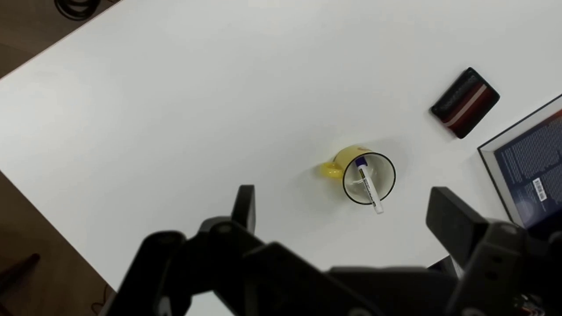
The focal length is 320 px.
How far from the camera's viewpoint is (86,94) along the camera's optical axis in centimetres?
54.8

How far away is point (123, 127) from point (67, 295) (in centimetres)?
127.1

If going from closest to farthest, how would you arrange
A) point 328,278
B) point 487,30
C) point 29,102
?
1. point 328,278
2. point 29,102
3. point 487,30

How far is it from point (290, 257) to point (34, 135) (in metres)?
0.630

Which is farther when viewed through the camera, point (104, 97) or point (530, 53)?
point (530, 53)

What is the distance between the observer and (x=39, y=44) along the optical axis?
1.216 m

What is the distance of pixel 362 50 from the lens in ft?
1.919

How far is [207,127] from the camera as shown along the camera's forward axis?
586 millimetres

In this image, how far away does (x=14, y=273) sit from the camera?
127.3cm

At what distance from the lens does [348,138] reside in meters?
0.625

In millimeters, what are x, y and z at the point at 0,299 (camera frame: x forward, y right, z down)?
(1383, -1211, 600)

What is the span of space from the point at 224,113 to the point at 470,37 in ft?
1.574

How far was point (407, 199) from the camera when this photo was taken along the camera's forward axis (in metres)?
0.676

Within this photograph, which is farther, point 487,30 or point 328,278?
point 487,30

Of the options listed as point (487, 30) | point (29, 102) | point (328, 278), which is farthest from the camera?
point (487, 30)

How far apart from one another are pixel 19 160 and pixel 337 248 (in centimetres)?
61.5

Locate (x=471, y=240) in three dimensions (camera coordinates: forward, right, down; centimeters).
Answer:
(12.6, 7.4, 3.1)

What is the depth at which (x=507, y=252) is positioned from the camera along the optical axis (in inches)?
3.73

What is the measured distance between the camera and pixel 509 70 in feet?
2.063

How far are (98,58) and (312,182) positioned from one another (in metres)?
0.437

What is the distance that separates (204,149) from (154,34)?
210 millimetres

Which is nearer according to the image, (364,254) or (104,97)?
(104,97)

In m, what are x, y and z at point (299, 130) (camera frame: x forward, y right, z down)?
(0.608, 0.031, -0.056)
